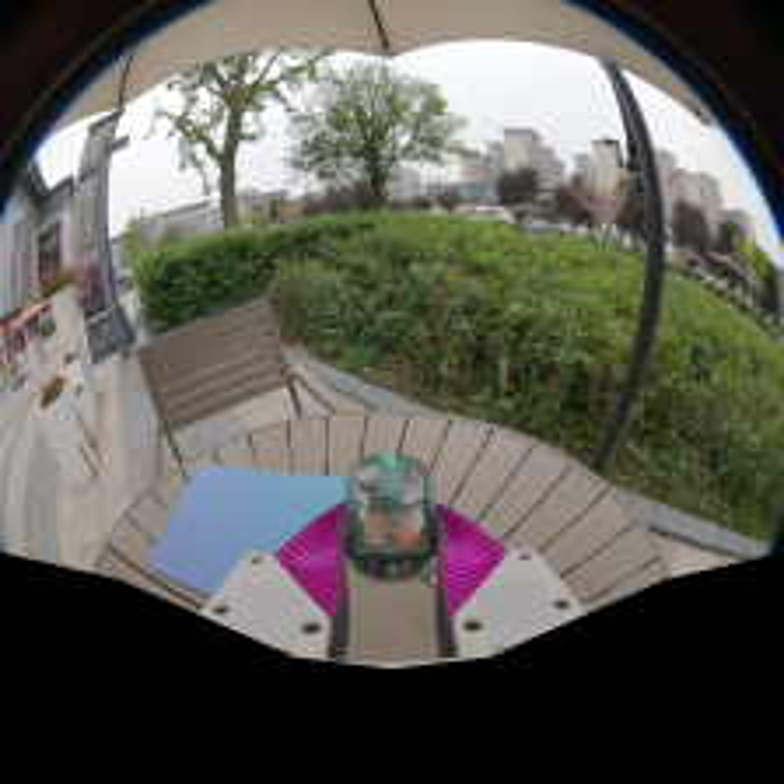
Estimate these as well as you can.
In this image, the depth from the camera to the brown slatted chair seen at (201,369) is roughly 81.5 cm.
